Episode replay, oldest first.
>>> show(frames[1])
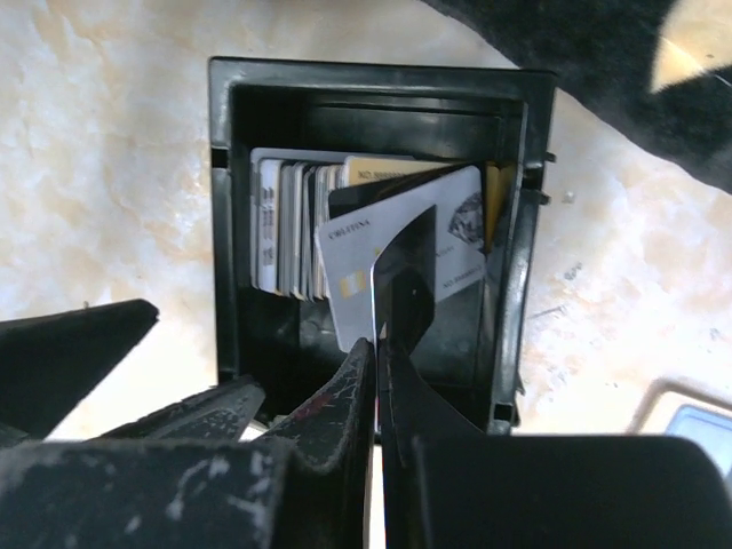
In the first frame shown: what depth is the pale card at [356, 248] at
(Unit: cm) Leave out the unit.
19
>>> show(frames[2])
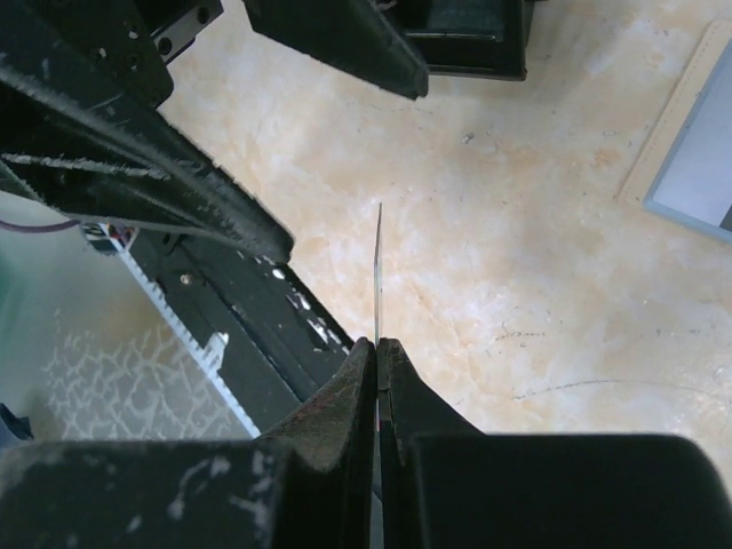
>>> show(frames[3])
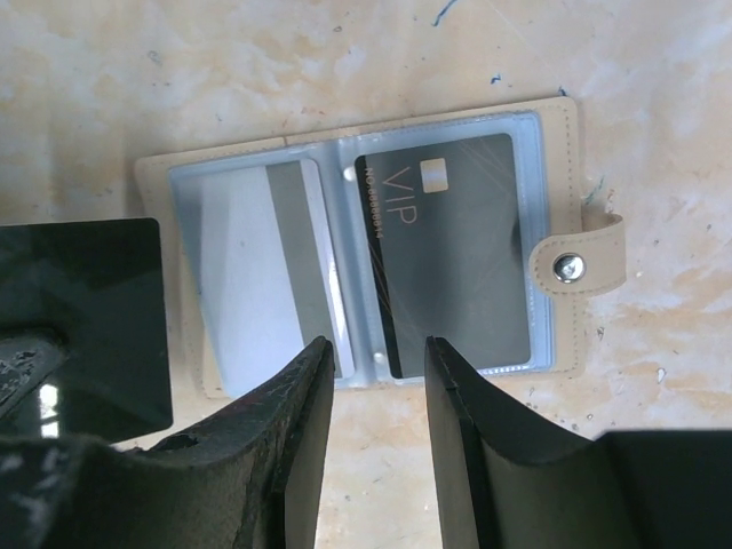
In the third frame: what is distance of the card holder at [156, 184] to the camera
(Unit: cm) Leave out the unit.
20
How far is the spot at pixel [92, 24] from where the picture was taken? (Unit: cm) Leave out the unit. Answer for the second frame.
15
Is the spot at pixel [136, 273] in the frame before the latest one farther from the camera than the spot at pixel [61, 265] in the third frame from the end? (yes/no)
Yes.
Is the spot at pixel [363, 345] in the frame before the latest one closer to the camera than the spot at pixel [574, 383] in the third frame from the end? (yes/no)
Yes.
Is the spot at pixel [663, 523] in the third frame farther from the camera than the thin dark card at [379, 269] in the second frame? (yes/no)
No.
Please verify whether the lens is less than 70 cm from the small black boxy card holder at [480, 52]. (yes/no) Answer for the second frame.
Yes.
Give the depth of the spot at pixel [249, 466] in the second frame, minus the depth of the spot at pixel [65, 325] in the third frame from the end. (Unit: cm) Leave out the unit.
-17
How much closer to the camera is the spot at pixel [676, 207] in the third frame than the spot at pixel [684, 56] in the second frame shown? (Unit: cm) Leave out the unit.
9
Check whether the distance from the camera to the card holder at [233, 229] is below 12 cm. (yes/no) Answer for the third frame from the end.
No.
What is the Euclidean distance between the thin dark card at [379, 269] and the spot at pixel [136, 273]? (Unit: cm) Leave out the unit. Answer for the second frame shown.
27
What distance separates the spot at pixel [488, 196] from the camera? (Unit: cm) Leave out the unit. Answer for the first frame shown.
22
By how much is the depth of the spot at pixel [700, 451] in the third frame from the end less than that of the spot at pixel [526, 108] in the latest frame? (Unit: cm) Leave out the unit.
13
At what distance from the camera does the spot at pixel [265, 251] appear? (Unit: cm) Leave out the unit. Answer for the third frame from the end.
20
